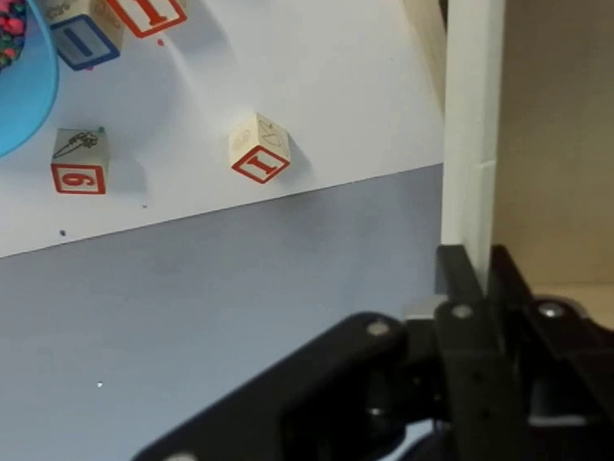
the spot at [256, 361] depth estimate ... 416 mm.
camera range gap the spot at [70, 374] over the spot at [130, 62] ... 76 mm.
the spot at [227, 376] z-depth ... 414 mm.
